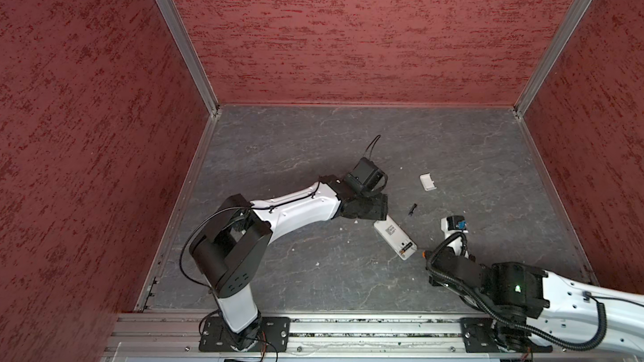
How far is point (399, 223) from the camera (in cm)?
93.3
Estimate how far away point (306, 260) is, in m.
0.868
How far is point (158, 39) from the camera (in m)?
0.933
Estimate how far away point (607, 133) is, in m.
0.855
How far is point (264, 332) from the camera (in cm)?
74.9
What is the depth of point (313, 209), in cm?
57.8
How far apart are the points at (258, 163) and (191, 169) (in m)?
0.248
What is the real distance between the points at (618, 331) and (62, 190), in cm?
103.5
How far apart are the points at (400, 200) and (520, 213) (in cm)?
35.9
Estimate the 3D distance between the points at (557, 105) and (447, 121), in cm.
35.6
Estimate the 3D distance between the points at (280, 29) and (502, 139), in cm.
85.1
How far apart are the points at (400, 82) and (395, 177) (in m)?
0.363
